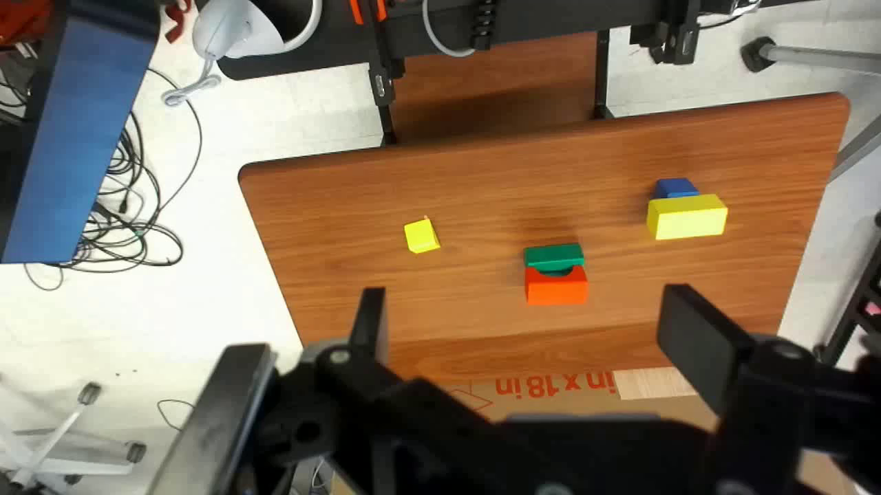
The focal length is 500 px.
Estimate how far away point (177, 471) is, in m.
0.08
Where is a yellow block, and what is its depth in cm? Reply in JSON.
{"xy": [683, 217], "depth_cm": 47.2}
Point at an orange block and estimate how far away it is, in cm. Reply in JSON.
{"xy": [552, 291], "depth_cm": 54.3}
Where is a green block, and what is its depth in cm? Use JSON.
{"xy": [548, 258], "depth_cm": 55.0}
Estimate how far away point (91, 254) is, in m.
1.61
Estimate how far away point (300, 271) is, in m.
0.59
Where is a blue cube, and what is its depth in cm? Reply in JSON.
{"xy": [671, 188], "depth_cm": 50.4}
